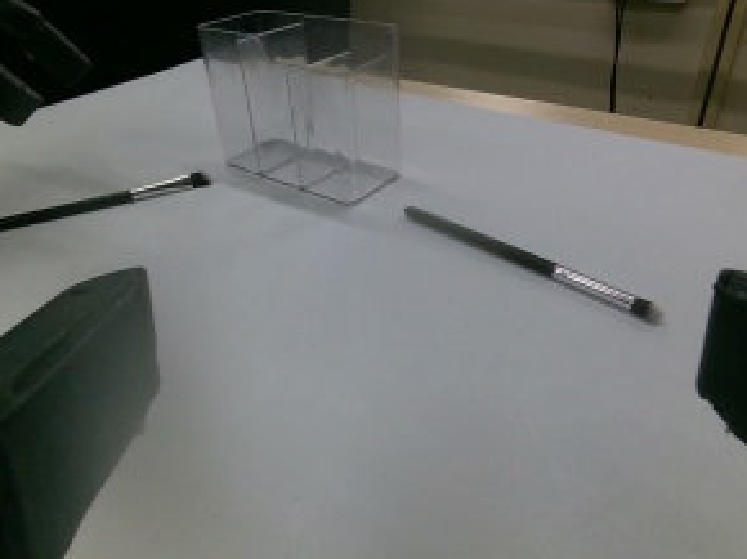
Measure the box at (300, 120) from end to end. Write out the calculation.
Real span: about 12.2 cm
Endpoints: (300, 14), (300, 189)
Span in the image = 189 - 14 = 175 px
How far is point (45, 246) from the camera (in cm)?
33.7
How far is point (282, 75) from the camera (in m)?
0.337
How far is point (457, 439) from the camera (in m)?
0.205
